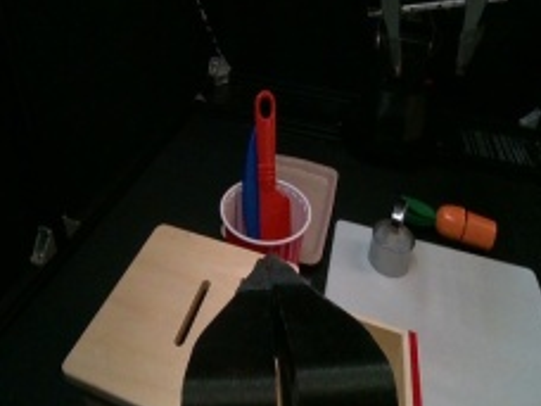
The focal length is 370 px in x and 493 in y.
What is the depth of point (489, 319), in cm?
39.6
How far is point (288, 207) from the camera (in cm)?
38.1
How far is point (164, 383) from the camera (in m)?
0.23
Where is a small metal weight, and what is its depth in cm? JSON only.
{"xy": [390, 245], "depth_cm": 41.7}
